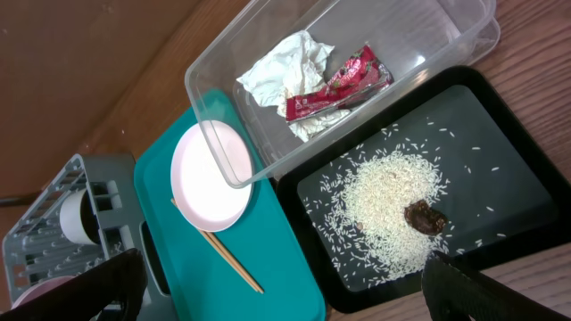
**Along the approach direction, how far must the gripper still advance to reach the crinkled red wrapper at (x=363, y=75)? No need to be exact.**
11 inches

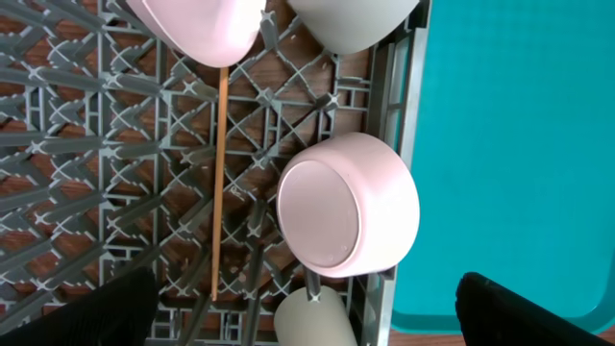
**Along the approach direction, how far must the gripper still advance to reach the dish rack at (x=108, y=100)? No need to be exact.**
9 inches

